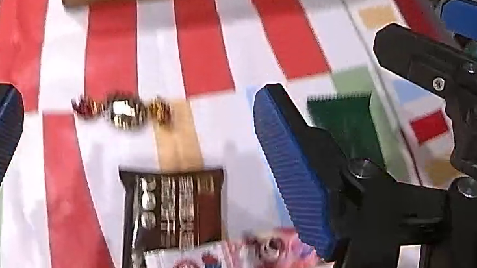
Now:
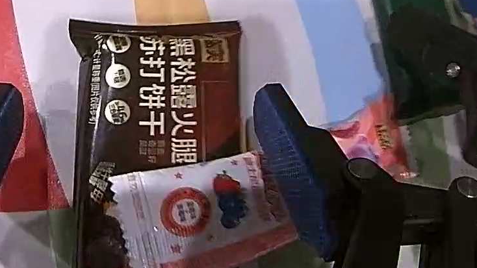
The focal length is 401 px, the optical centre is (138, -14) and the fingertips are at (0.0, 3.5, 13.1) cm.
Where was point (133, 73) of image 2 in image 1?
[157, 198]
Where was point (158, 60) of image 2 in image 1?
[172, 190]
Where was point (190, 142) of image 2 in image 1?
[189, 236]
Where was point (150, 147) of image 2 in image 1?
[167, 239]
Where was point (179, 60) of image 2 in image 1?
[184, 189]
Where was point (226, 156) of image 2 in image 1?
[210, 242]
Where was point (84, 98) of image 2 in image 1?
[128, 213]
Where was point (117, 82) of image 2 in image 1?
[148, 204]
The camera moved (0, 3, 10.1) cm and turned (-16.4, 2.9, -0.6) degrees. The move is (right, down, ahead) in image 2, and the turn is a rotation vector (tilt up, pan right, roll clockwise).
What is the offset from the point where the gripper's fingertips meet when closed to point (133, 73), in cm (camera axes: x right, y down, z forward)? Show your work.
Match in image 1: (157, 198)
Lens distortion: too large to triangulate
Depth ≈ 12.7 cm
Right of the camera = (x - centre x) * depth / focal length = (133 - 138) * 12.7 / 401 = -0.2 cm
Down from the camera = (y - centre y) * depth / focal length = (73 - (-14)) * 12.7 / 401 = 2.8 cm
From the fingertips = (right, down, depth) - fingertips = (-0.2, 2.8, 12.7) - (0.0, 3.5, 13.1) = (-0.2, -0.7, -0.4) cm
If I closed now, would that point be between the fingertips? yes
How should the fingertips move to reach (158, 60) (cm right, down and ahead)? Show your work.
Match in image 1: (172, 190)
Lens distortion: too large to triangulate
Depth ≈ 13.0 cm
Right of the camera = (x - centre x) * depth / focal length = (158 - 138) * 13.0 / 401 = 0.6 cm
Down from the camera = (y - centre y) * depth / focal length = (60 - (-14)) * 13.0 / 401 = 2.4 cm
From the fingertips = (right, down, depth) - fingertips = (0.6, 2.4, 13.0) - (0.0, 3.5, 13.1) = (0.6, -1.1, -0.1) cm
If I closed now, would that point be between the fingertips? maybe
